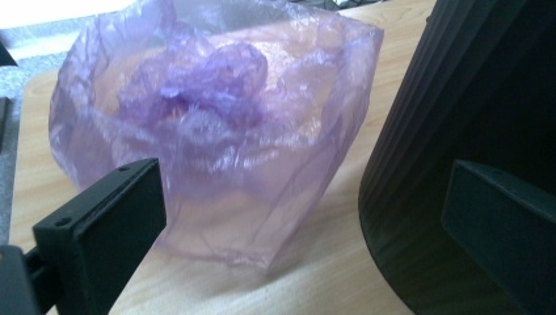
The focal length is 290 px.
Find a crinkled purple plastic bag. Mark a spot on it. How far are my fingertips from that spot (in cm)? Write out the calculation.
Where the fingertips would meet: pixel (303, 162), depth ≈ 11.2 cm
Crinkled purple plastic bag: pixel (219, 85), depth ≈ 22.7 cm
Forward = object depth - fingertip depth = 22.7 - 11.2 = 11.5 cm
Right of the fingertips ≈ -5.6 cm
Down from the fingertips ≈ -5.9 cm
Total distance = sqrt(forward^2 + right^2 + down^2) = sqrt(11.5^2 + (-5.6)^2 + (-5.9)^2) = 14.1 cm
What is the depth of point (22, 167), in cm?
25.1
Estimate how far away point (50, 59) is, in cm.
129.1
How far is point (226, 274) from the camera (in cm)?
20.6
